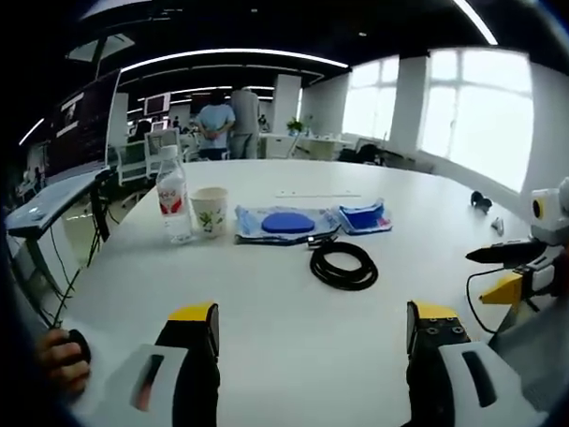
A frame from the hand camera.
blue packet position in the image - (365, 216)
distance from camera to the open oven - Not in frame.
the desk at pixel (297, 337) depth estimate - 0.19 meters.
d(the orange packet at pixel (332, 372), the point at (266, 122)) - Not in frame.
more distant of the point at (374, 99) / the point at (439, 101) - The point at (374, 99).
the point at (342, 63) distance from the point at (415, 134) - 2.62 meters.
